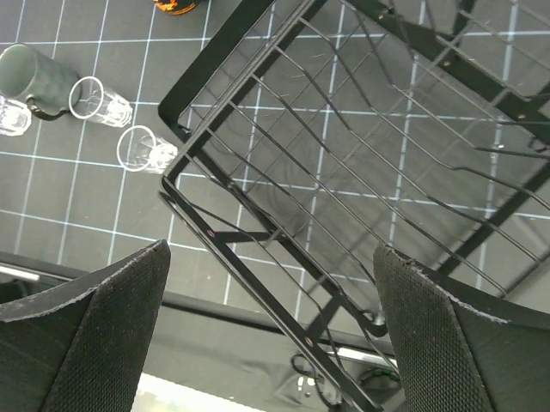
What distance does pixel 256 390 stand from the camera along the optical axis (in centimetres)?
45.1

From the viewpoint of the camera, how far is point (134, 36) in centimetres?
56.6

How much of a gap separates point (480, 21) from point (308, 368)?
0.49 meters

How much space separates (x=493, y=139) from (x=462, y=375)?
1.321 feet

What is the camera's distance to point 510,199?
14.77 inches

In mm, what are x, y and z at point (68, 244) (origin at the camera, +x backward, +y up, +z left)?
(-569, -66, 355)

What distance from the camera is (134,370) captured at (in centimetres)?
11.3

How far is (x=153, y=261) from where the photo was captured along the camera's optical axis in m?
0.13

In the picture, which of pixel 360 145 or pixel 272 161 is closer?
pixel 360 145

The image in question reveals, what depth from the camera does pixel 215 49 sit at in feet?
1.50

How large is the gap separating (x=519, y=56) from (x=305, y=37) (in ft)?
0.88

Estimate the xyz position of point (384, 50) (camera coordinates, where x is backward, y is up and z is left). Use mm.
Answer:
(-443, 207, -144)

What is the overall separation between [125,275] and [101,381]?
3.0 cm

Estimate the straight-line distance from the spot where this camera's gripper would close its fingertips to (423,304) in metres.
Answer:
0.07

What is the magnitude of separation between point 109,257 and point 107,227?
0.05m

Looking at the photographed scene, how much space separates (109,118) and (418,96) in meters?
0.46

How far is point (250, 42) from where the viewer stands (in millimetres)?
502

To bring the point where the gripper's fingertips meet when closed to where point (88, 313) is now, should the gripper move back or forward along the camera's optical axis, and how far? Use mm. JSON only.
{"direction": "back", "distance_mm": 64}

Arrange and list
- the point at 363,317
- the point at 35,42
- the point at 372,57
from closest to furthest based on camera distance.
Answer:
the point at 363,317 < the point at 372,57 < the point at 35,42

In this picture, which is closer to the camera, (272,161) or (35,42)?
(272,161)

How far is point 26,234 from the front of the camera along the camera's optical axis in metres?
0.60

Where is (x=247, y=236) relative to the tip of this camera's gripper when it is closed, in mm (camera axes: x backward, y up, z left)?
(-133, -8, 21)

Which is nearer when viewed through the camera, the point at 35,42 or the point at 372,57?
the point at 372,57

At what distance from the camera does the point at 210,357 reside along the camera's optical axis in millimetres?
474

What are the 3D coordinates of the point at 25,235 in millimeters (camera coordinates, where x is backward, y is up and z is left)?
(-598, -54, 451)

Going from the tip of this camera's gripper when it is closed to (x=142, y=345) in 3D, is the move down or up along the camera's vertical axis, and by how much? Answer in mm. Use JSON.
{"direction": "down", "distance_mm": 32}

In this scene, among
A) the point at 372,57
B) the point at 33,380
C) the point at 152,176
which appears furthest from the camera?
the point at 152,176
